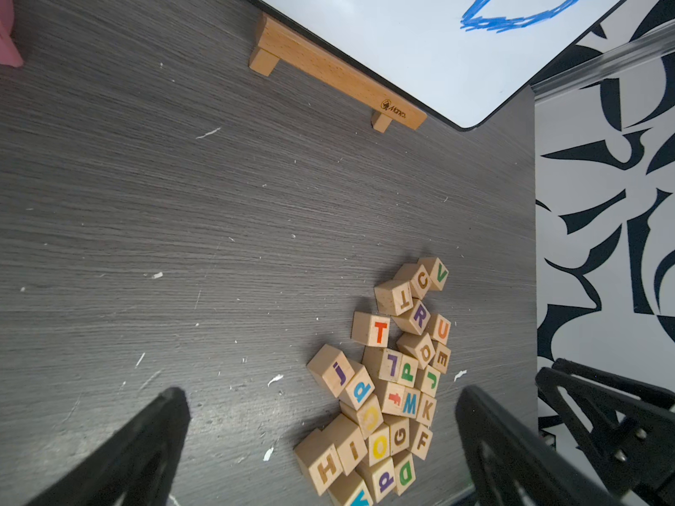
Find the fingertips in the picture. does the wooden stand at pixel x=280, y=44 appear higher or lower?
Higher

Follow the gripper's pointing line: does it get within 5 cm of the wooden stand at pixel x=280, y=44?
No

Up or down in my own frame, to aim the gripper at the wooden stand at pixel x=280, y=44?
Up

